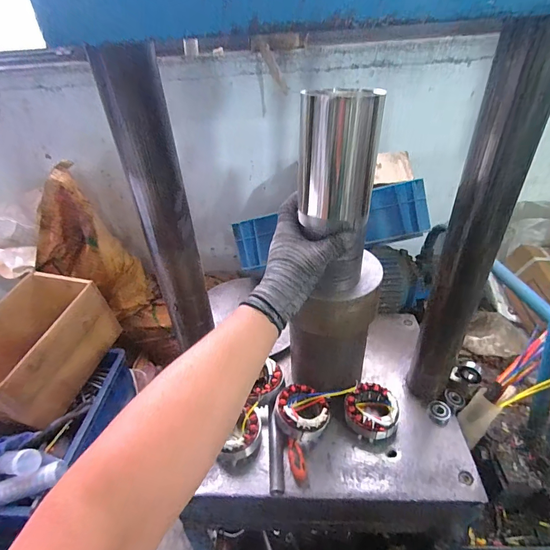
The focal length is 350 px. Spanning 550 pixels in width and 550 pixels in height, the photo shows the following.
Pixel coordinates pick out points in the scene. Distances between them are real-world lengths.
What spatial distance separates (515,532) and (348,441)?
361 mm

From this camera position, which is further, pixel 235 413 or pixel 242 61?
pixel 242 61

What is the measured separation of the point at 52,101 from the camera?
37.55 inches

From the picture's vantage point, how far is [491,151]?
37.3 centimetres

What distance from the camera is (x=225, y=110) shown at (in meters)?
0.941

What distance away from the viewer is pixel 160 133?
0.385 meters

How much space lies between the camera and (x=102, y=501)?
24.8cm

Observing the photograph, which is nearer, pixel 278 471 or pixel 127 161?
pixel 127 161

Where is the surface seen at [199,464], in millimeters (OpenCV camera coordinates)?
(-66, 166, 308)

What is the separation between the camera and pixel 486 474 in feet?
2.012

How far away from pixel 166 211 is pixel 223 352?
19.4 centimetres

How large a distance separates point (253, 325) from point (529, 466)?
0.584 m

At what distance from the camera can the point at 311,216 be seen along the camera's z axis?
43.8 centimetres

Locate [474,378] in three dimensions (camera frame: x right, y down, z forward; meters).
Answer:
(0.335, 0.173, 0.589)

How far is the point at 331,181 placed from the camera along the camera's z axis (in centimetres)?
41.1

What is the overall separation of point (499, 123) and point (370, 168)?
131mm

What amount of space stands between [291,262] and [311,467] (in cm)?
33.4

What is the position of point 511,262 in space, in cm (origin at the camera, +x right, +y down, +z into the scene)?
(73.6, -4.0, 109.1)

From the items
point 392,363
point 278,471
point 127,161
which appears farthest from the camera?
point 392,363

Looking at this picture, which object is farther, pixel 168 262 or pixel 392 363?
pixel 392 363

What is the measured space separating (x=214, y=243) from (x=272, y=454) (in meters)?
0.735

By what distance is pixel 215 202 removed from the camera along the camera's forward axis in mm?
1075

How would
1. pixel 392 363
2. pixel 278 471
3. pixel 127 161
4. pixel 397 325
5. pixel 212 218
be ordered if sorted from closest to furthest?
pixel 127 161 → pixel 278 471 → pixel 392 363 → pixel 397 325 → pixel 212 218
